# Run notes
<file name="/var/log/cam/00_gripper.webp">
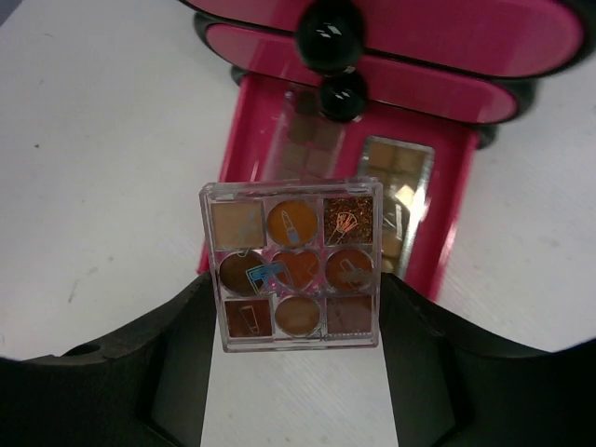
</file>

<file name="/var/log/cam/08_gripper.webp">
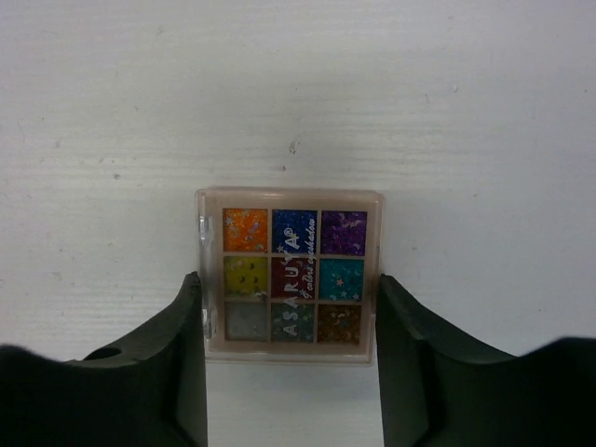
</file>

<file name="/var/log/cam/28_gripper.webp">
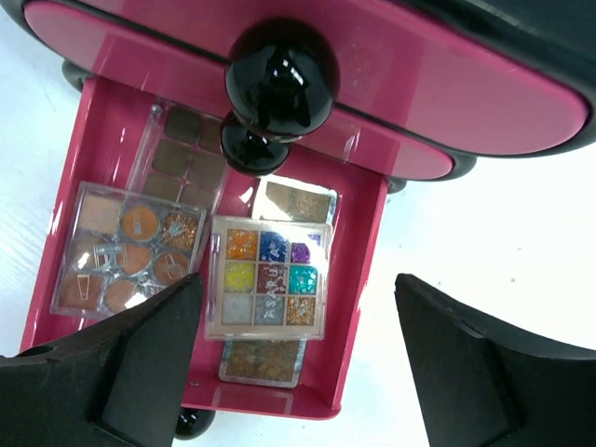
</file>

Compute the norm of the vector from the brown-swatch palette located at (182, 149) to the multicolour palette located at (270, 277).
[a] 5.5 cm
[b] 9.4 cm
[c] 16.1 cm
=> [b] 9.4 cm
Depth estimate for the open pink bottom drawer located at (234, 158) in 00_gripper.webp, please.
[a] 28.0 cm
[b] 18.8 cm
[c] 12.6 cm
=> [a] 28.0 cm
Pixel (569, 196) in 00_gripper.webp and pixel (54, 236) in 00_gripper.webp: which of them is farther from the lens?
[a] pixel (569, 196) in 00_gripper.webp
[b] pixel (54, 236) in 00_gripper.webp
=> [b] pixel (54, 236) in 00_gripper.webp
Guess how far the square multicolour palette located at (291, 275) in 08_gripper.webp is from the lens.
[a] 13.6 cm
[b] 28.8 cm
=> [a] 13.6 cm
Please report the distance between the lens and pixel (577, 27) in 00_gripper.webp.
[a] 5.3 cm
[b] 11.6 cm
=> [b] 11.6 cm
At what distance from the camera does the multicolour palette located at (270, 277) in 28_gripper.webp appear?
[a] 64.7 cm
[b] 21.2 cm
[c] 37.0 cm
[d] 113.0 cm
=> [b] 21.2 cm
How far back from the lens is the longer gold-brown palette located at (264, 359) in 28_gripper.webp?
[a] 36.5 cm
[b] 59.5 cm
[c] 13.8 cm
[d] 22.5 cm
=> [d] 22.5 cm
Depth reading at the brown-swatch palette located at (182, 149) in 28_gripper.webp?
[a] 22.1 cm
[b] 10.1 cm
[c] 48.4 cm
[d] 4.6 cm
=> [a] 22.1 cm
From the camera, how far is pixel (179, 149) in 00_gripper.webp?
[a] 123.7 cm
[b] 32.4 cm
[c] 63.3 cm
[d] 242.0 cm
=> [b] 32.4 cm
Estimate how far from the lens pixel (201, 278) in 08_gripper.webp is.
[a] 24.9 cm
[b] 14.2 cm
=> [b] 14.2 cm
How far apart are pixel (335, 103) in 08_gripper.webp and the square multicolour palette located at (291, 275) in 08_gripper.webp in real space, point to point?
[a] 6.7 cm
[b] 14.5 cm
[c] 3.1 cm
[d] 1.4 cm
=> [a] 6.7 cm
